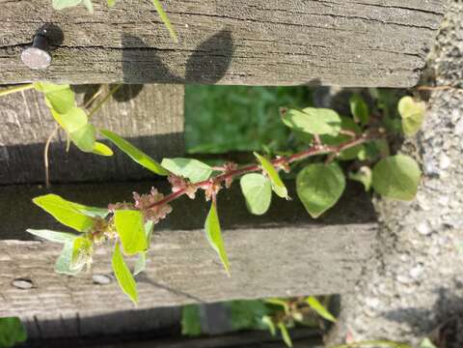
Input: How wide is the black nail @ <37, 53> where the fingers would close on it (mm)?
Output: 8 millimetres
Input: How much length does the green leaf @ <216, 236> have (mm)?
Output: 24 millimetres
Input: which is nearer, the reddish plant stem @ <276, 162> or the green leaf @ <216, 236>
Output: the green leaf
